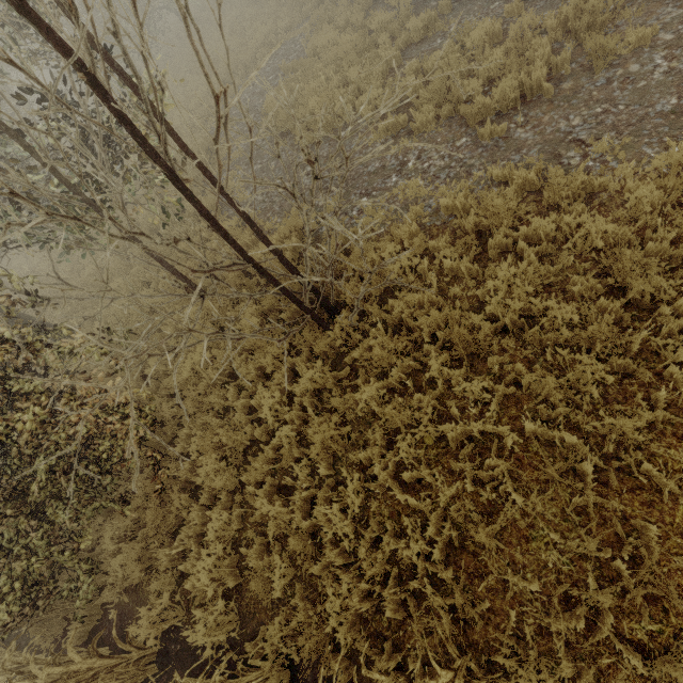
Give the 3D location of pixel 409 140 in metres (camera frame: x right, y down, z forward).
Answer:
(1.53, -4.54, 7.70)

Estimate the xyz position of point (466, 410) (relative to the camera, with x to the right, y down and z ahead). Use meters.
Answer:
(1.54, 0.84, 4.19)

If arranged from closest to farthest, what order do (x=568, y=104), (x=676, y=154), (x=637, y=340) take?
(x=637, y=340) → (x=676, y=154) → (x=568, y=104)

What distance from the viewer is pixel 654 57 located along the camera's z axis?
5738mm

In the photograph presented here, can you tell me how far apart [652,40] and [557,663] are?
9299 millimetres

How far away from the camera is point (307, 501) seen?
191 inches

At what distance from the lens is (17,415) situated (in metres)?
3.82

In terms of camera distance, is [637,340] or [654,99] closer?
[637,340]

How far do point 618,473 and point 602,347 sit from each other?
4.45 ft

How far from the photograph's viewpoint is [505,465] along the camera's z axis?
3834 mm

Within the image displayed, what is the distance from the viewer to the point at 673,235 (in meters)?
4.12

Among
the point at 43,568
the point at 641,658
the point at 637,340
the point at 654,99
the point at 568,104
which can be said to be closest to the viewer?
the point at 641,658

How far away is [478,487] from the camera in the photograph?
4070mm

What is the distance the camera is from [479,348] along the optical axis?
15.2 ft

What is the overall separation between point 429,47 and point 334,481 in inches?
434

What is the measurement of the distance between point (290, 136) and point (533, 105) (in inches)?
265

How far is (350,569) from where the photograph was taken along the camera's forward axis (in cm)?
391

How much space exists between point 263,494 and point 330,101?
9800mm

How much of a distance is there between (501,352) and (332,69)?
35.2 ft

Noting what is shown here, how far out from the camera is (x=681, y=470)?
3.35 metres

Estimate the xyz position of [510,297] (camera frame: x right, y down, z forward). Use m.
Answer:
(2.30, -0.60, 4.65)

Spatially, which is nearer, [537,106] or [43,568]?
[43,568]

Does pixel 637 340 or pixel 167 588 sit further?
pixel 167 588
